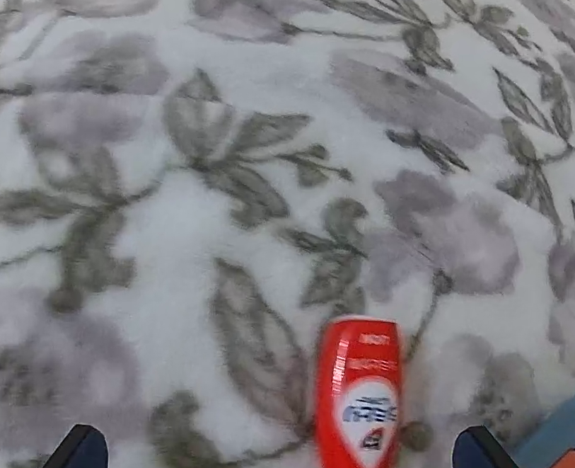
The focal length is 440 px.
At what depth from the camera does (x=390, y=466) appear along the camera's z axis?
11.7 cm

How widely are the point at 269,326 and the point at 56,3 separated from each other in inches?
7.66

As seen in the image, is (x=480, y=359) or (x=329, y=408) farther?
(x=480, y=359)

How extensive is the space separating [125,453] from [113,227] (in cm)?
7.6

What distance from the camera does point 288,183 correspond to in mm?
158

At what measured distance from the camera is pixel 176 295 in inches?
5.42

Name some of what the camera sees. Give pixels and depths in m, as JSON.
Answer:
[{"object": "red tube", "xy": [357, 423], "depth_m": 0.115}]

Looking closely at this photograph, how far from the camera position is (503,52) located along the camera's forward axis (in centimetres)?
21.5

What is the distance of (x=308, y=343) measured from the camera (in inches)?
5.48

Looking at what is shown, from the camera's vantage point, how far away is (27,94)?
157 millimetres

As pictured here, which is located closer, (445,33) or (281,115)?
(281,115)

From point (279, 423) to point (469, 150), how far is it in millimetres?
137

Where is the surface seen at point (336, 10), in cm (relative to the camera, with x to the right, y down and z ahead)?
(2.5, -11.5, 20.1)

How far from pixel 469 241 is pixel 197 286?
106 mm

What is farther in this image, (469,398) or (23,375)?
(469,398)

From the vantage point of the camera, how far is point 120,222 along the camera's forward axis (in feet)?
0.47

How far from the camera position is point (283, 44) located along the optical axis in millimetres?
184

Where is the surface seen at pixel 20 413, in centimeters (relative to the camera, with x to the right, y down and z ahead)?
(-8.9, 5.5, 11.5)
